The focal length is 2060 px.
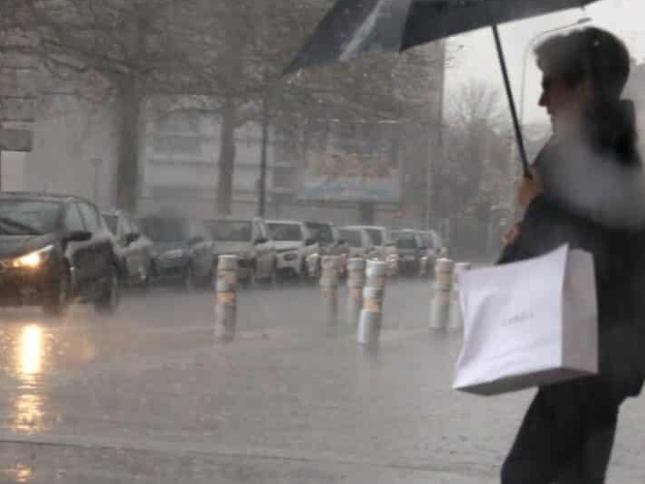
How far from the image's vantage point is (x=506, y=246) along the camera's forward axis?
223 inches

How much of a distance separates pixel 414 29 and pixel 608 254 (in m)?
1.03

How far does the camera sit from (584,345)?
541 cm

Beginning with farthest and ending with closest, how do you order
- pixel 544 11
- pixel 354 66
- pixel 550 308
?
1. pixel 354 66
2. pixel 544 11
3. pixel 550 308

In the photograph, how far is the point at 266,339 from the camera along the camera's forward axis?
75.9ft

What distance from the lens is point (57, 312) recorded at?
26591 millimetres

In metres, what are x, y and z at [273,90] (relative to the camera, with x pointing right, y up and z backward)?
(-1.07, 3.34, -45.74)

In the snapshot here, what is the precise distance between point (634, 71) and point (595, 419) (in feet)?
5.53

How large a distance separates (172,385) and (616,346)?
10.3 metres

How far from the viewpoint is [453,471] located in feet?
35.1

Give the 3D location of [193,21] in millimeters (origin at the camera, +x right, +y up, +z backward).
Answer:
(-2629, 4513, -42386)

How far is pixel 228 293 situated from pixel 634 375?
56.1 feet

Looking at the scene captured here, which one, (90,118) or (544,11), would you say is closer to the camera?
(544,11)

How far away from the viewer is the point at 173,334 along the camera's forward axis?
23400 millimetres

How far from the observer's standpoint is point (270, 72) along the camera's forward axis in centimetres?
4436

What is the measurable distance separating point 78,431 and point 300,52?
5995 mm

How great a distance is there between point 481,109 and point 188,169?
9.91 meters

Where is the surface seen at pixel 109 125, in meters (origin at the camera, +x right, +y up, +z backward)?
(-5.67, 3.12, -55.64)

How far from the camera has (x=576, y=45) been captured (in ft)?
18.6

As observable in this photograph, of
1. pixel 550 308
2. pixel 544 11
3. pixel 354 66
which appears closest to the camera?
pixel 550 308

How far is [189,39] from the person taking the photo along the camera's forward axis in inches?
1692

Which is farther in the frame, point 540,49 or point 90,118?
point 90,118
